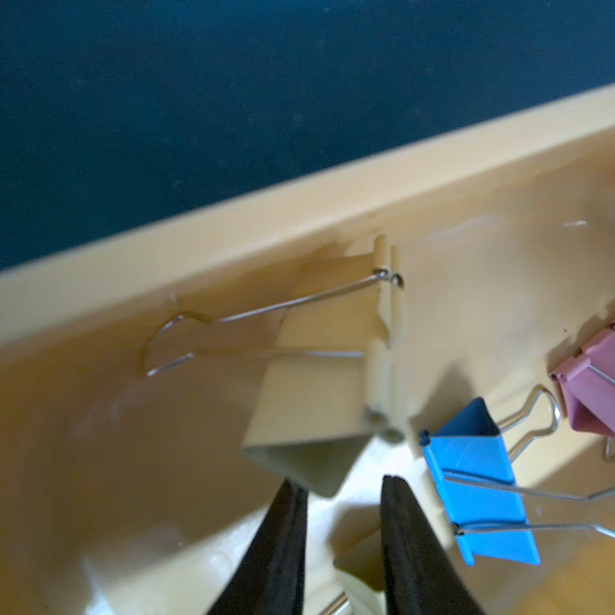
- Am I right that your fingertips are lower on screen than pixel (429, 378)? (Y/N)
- Y.
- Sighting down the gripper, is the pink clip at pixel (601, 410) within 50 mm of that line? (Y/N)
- N
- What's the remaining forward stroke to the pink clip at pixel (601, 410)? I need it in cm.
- Approximately 3.7 cm.
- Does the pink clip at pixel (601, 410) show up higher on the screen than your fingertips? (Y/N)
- Y.
